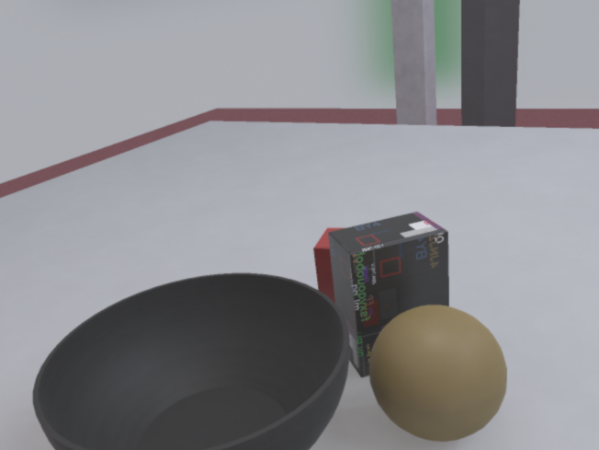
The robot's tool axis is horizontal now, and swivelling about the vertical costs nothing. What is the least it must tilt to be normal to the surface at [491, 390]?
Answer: approximately 13°
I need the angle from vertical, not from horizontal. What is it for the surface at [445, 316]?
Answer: approximately 82°
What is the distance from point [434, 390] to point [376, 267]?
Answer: approximately 3 inches
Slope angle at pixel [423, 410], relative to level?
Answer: approximately 88°
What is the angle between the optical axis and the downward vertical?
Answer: approximately 68°
